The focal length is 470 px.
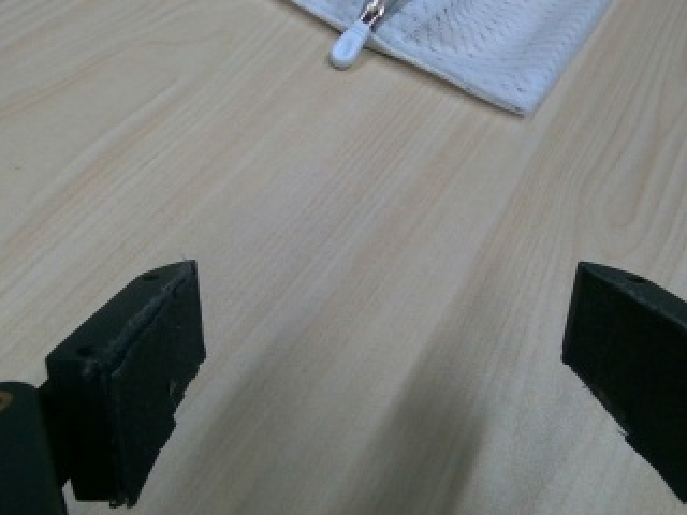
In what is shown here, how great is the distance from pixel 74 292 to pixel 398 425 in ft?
0.309

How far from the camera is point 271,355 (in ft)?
0.405

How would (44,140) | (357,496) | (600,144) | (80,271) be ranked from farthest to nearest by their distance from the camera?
1. (600,144)
2. (44,140)
3. (80,271)
4. (357,496)

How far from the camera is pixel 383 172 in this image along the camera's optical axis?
6.20 inches

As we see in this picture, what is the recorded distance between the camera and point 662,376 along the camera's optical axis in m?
0.072

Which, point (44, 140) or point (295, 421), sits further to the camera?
point (44, 140)

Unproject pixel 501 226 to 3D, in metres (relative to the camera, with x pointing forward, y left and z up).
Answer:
(0.151, -0.051, 0.010)

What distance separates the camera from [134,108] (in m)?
0.162

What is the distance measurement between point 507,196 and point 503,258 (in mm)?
25

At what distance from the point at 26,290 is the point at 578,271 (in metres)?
0.137

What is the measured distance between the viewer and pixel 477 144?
0.168 metres

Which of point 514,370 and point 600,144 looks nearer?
point 514,370

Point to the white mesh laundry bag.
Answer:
(488, 41)

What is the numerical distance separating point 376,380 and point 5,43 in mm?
182

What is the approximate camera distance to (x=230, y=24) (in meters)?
0.188

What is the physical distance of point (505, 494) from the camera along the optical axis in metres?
0.112

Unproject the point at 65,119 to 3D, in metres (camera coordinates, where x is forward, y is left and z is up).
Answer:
(0.157, 0.094, 0.047)

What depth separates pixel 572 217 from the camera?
155mm
